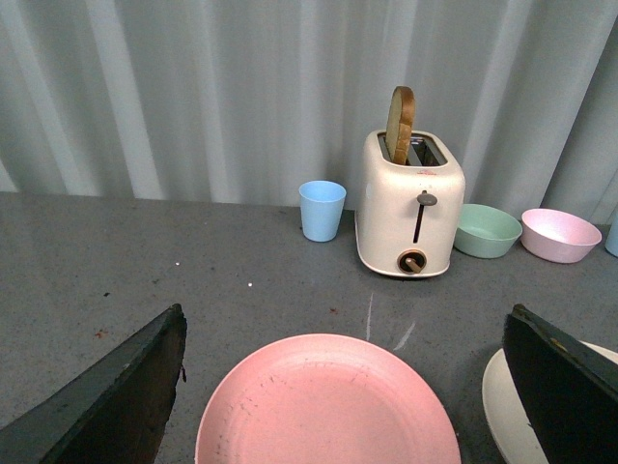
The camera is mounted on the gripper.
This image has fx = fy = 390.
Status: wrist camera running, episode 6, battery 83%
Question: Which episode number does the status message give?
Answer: episode 6

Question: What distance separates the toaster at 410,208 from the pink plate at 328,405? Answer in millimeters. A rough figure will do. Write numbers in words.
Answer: two hundred sixty-four millimetres

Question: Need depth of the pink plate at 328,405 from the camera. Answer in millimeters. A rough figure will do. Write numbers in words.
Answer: three hundred ninety-seven millimetres

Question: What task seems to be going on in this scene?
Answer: probably moving toast to a plate

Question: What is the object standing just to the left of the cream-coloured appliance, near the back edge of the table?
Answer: a blue cup

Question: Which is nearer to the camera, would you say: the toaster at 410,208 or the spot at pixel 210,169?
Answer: the toaster at 410,208

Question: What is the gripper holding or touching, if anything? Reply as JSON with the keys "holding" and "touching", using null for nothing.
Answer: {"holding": null, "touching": null}

